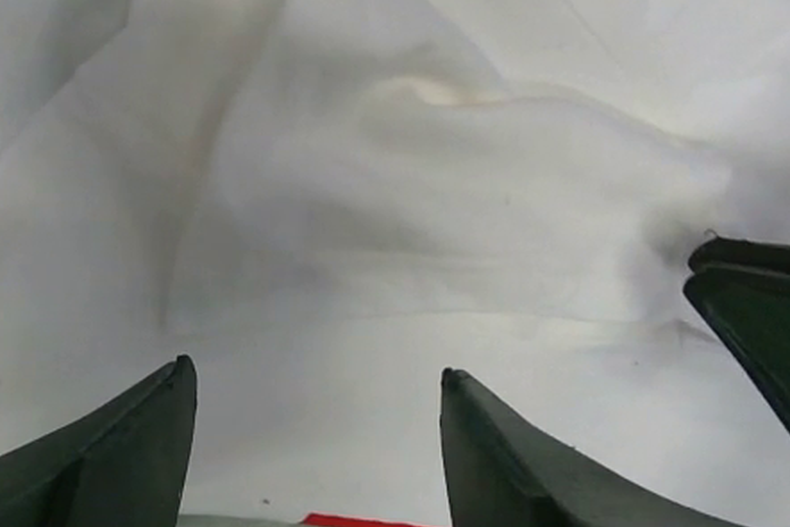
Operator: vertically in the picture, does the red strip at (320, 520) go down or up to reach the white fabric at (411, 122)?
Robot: up
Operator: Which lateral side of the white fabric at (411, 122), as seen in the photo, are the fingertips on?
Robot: left
